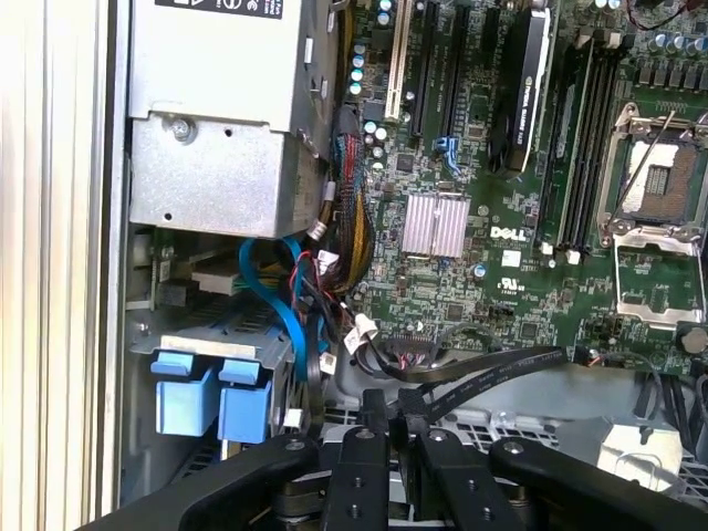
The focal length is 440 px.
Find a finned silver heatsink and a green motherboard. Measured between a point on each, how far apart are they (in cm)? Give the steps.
Finned silver heatsink: at (436, 220), depth ≈ 31.2 cm
Green motherboard: at (514, 279), depth ≈ 32.4 cm
Offset in the image plane ≈ 7.4 cm
Depth offset = 32.4 - 31.2 = 1.2 cm
Total distance = sqrt(offset in the image plane^2 + depth offset^2) = sqrt(7.4^2 + 1.2^2) = 7.5 cm
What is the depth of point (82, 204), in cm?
34.8
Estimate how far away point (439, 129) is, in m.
0.31
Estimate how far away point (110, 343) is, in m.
0.18
